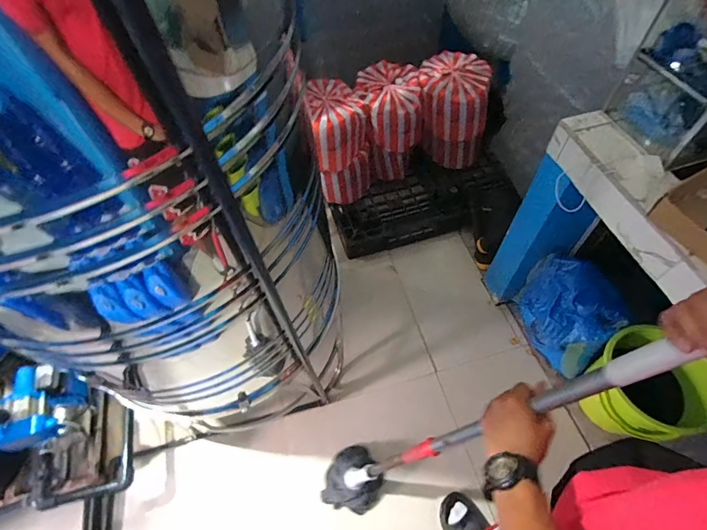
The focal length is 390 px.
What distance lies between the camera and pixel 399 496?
1263 mm

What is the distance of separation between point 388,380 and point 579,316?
2.280 feet

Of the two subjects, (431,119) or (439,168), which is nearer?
(431,119)

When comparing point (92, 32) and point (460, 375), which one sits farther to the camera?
point (460, 375)

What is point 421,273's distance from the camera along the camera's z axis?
1752 mm

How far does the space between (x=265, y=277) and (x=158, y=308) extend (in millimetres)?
245

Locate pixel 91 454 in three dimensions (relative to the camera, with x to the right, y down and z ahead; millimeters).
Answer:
(-864, 625, 1276)

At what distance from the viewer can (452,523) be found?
46.48 inches

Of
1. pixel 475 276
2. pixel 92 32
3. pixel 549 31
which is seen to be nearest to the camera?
pixel 92 32

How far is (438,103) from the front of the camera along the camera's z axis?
63.21 inches

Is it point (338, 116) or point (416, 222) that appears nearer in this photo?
point (338, 116)

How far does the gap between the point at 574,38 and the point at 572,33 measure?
0.046 ft

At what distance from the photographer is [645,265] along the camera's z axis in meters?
0.849

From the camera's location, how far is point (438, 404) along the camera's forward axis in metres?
1.453

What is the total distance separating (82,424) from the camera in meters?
1.217

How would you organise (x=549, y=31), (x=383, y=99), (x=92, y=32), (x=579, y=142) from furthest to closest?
(x=383, y=99) → (x=549, y=31) → (x=579, y=142) → (x=92, y=32)

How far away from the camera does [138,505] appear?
1.235 m

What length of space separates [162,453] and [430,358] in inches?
39.68

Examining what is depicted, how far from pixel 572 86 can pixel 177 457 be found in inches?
71.22

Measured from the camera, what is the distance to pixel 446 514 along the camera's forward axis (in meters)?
1.216

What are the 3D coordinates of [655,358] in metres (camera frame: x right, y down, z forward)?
(0.299, 0.092, 0.382)

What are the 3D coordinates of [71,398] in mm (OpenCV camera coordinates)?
(-898, 427, 1233)

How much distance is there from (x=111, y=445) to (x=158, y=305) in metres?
0.934
